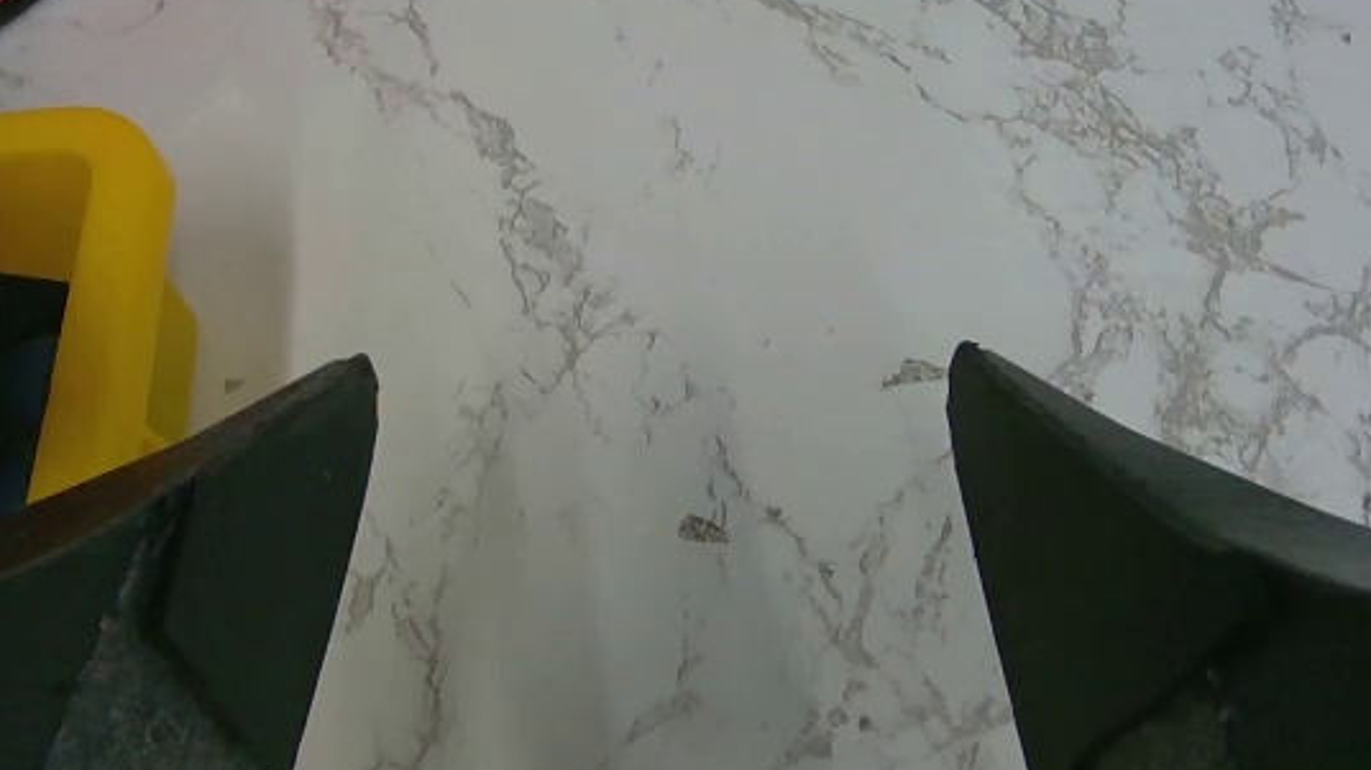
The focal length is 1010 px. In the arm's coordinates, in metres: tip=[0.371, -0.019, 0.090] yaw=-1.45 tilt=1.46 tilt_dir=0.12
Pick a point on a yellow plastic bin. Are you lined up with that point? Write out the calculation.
Yellow plastic bin: at (67, 188)
Where the gripper would land if lowered vertically: (664, 540)
Offset right in the picture ≈ -0.117 m
Offset up in the picture ≈ 0.051 m
Picture right, in the arm's axes = (cos(yaw), sin(yaw)) = (cos(-1.45), sin(-1.45)) = (0.121, -0.993)
Picture up, in the arm's axes = (-sin(yaw), cos(yaw)) = (0.993, 0.121)
Move = offset right × picture right + offset up × picture up = -0.117 × (0.121, -0.993) + 0.051 × (0.993, 0.121) = (0.036, 0.122) m
Target = tip + move = (0.371, -0.019) + (0.036, 0.122) = (0.407, 0.103) m
Length of the move = √(0.036² + 0.122²) = 0.127 m
Lined up (within 0.02 m)? 0.127 ≥ 0.02, so no
